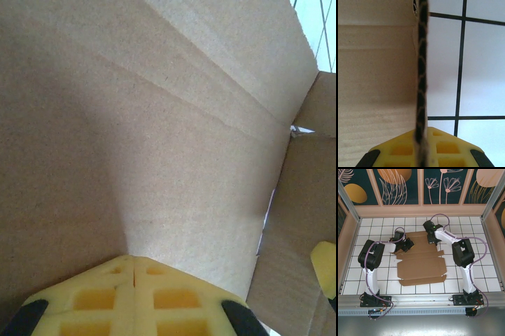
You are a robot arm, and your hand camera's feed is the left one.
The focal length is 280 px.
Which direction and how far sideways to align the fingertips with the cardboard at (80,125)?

Around 1.4 centimeters left.

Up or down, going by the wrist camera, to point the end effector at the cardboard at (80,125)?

Shift up.

